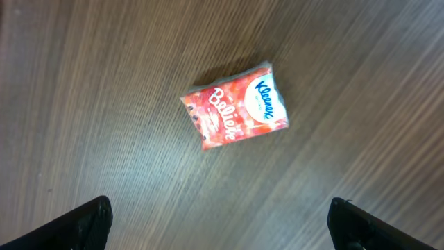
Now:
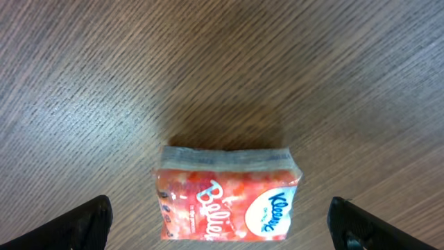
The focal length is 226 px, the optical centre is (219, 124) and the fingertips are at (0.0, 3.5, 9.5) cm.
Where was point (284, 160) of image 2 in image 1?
[261, 65]
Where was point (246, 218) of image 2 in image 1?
[246, 107]
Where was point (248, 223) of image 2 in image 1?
[249, 112]
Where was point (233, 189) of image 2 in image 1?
[229, 87]
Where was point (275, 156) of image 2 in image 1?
[256, 67]
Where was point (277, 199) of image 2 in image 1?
[261, 87]
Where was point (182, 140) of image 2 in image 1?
[199, 85]
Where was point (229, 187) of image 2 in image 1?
[226, 87]
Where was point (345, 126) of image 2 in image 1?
[306, 33]
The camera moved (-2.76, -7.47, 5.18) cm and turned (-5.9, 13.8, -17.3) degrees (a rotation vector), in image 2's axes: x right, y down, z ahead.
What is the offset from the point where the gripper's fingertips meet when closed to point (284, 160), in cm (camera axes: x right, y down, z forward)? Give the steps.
In image 1: (261, 65)
Lens distortion: small
Without the rotation = (261, 65) rotated by (5.9, -13.8, 17.3) degrees = (226, 49)
Parallax in y = 49 − 160 = -111 px
Pixels from centre = 49 − 124 = -75 px
Depth = (focal length × move down − pixels from centre × move ahead) / parallax = (226 × (-7.47) − (-75) × 5.18) / (-111) = (-1688.22 − (-388.5)) / (-111) = -1299.72 / (-111) = 11.7 cm
Right of the camera = (x − centre x) × depth / focal length = (284 − 219) × 11.7 / 226 = 3.4 cm
Down from the camera = (y − centre y) × depth / focal length = (160 − 124) × 11.7 / 226 = 1.9 cm
From the fingertips = (right, down, depth) − fingertips = (3.4, 1.9, 11.7) − (0.0, 3.5, 9.5) = (3.4, -1.6, 2.2) cm
Between the fingers? no
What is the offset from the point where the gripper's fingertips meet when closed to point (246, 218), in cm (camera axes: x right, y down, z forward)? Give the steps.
In image 1: (246, 107)
Lens distortion: small
Without the rotation = (246, 107) rotated by (5.9, -13.8, 17.3) degrees = (200, 84)
Parallax in y = 84 − 218 = -134 px
Pixels from centre = 84 − 124 = -40 px
Depth = (focal length × move down − pixels from centre × move ahead) / parallax = (226 × (-7.47) − (-40) × 5.18) / (-134) = (-1688.22 − (-207.2)) / (-134) = -1481.02 / (-134) = 11.1 cm
Right of the camera = (x − centre x) × depth / focal length = (246 − 219) × 11.1 / 226 = 1.3 cm
Down from the camera = (y − centre y) × depth / focal length = (218 − 124) × 11.1 / 226 = 4.6 cm
From the fingertips = (right, down, depth) − fingertips = (1.3, 4.6, 11.1) − (0.0, 3.5, 9.5) = (1.3, 1.1, 1.6) cm
Between the fingers? maybe
